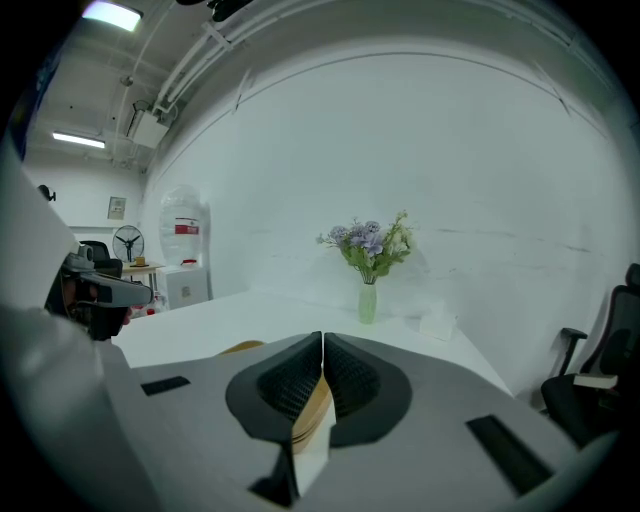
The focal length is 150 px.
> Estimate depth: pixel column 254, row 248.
72.5 cm.
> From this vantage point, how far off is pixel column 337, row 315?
51.4 cm.
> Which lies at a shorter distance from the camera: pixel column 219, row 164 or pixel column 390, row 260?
Pixel column 390, row 260.
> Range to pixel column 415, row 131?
43.5 cm.
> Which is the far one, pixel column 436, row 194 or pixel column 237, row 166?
Pixel column 237, row 166.
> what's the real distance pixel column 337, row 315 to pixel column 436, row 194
55.4 cm.
